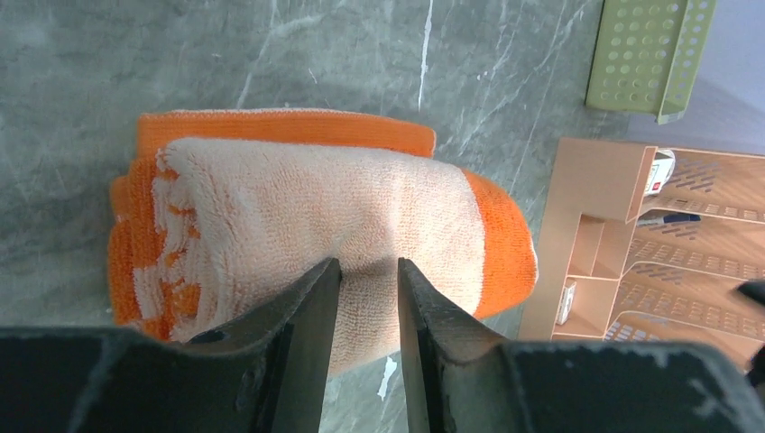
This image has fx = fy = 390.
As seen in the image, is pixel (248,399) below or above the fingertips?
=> below
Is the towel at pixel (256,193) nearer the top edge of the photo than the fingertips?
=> yes
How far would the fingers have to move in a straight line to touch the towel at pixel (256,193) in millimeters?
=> 48 mm
